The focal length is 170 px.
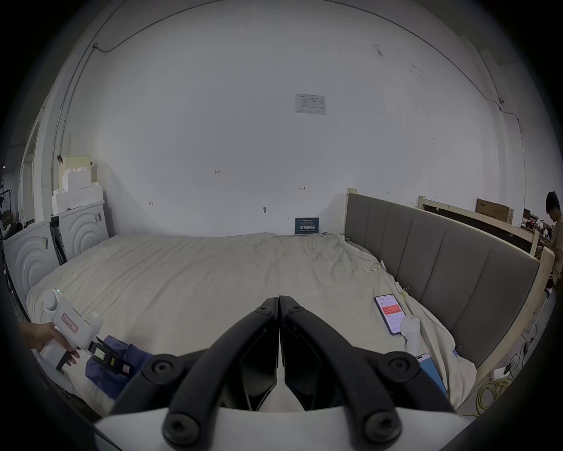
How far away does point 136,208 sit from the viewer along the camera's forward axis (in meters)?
1.115

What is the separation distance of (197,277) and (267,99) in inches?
47.07

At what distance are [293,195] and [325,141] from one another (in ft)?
1.522

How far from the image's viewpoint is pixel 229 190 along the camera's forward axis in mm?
1132

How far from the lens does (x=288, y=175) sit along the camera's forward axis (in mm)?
1126

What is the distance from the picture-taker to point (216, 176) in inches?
43.25

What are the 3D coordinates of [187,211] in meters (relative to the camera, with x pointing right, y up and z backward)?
(-0.728, 0.114, -1.152)

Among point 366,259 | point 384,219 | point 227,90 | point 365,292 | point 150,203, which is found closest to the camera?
point 365,292

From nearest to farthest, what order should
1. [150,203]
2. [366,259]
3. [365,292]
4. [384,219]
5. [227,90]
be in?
[365,292] < [384,219] < [366,259] < [227,90] < [150,203]

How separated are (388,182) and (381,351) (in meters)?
1.270

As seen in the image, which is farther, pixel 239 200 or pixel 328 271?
pixel 239 200

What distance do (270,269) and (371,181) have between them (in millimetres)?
1030

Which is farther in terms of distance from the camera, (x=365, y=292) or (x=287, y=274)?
(x=287, y=274)

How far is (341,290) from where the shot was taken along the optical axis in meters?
0.545

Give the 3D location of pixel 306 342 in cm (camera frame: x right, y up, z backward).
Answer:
(1.2, -5.3, -6.4)

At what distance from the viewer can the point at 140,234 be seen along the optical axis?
1.157m

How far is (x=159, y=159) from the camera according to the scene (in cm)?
102.8

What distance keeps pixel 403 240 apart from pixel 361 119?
102.7 centimetres

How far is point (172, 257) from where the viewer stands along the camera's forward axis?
2.531 feet

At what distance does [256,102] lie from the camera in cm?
96.8

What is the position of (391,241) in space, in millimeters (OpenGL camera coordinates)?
(455, -64, -596)

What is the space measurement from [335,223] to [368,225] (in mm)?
444

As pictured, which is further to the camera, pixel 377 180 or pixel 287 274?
pixel 377 180
